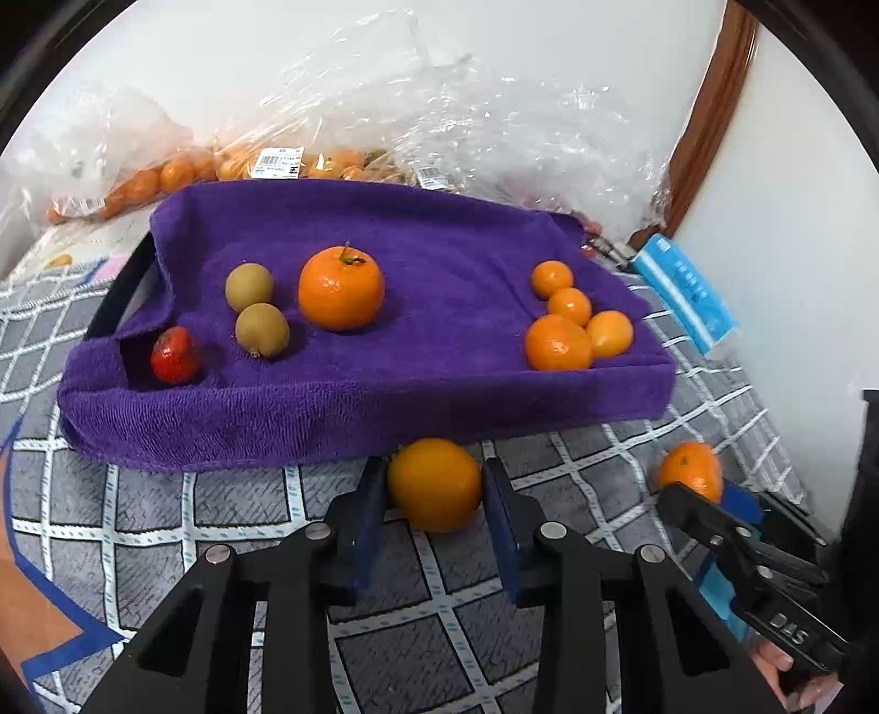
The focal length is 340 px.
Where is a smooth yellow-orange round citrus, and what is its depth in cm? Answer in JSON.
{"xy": [434, 481], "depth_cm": 10.3}
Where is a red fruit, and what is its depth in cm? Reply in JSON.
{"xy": [175, 360], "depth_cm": 10.6}
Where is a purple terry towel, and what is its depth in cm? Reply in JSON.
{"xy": [440, 365], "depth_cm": 16.9}
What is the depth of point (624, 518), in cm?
14.1
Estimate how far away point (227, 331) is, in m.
0.141
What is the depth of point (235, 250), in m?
0.187
